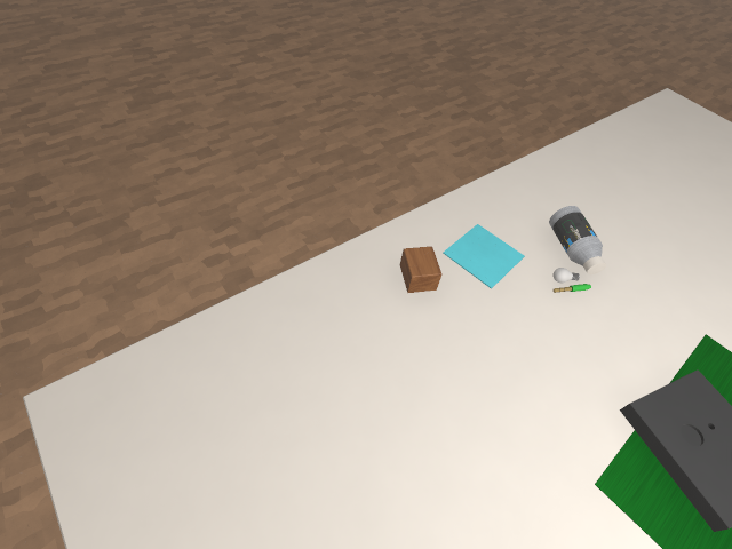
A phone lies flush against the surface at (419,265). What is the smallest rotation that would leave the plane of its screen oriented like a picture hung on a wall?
approx. 90 deg
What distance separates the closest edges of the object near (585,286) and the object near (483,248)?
approx. 0.068 m
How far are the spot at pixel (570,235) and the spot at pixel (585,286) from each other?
approx. 0.086 m
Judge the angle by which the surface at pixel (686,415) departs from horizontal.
approx. 0 deg
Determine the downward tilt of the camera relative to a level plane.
approx. 52 deg
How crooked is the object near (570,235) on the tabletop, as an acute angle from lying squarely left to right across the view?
approx. 80 deg
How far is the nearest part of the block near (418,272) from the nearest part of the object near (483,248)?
approx. 0.035 m
